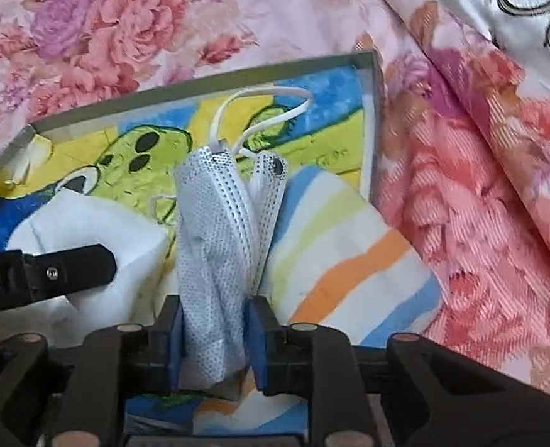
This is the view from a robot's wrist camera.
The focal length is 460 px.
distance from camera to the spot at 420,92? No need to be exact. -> ~27 cm
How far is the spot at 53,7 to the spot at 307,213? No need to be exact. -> ~56 cm
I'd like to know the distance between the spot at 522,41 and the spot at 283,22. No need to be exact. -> ~24 cm
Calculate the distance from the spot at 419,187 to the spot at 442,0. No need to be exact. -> ~21 cm
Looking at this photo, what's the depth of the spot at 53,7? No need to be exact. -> ~53 cm
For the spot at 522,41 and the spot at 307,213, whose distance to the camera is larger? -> The spot at 522,41
